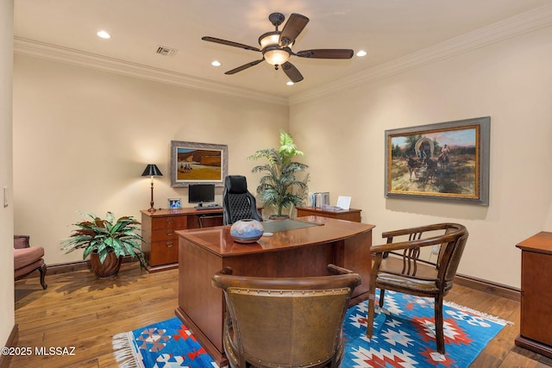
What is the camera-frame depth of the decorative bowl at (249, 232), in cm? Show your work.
Edges: (229, 231), (263, 231)
True size across the line of sight ~ 26.0 cm
Apparent size = 263 - 229 = 34 px
Focal length ~ 280 px
Depth = focal length * true size / apparent size = 280 * 26.0 / 34 = 214.1 cm
